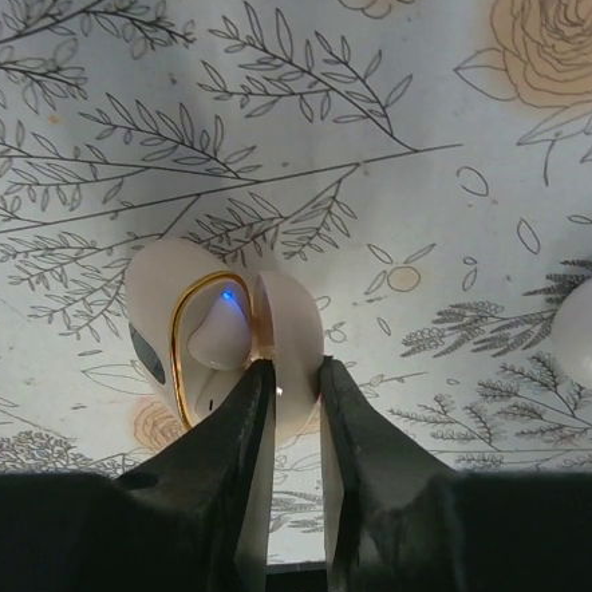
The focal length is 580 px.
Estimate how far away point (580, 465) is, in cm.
22.6
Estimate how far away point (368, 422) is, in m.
0.100
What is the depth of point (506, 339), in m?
0.180
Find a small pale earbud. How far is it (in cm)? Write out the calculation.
Position in the image: (221, 336)
Edge pixels: (206, 365), (243, 312)
Apparent span = sqrt((243 - 206)^2 + (365 - 312)^2) = 65 px
Real span: about 1.6 cm
Distance from the camera = focal length * real span / apparent span = 580 * 1.6 / 65 = 14.3 cm
